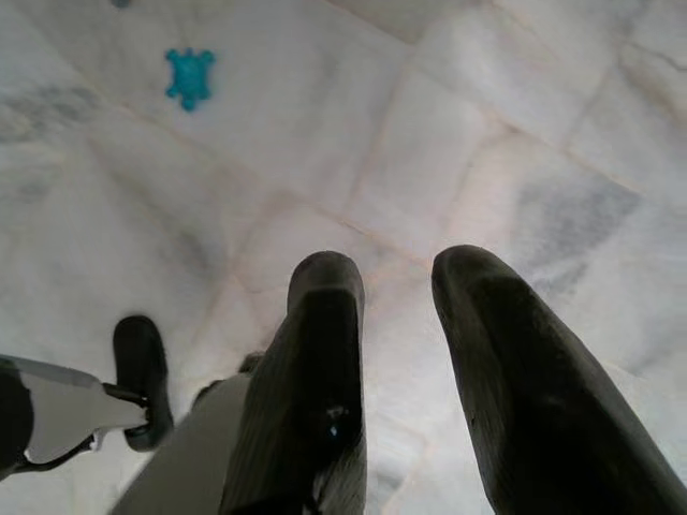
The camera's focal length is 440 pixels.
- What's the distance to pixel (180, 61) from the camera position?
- approx. 63.4 centimetres
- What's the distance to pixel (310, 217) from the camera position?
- approx. 65.2 centimetres
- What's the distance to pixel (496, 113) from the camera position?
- approx. 65.9 centimetres
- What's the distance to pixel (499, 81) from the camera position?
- approx. 66.1 centimetres
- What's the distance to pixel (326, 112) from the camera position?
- approx. 65.4 centimetres
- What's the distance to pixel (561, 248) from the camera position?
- approx. 66.0 centimetres
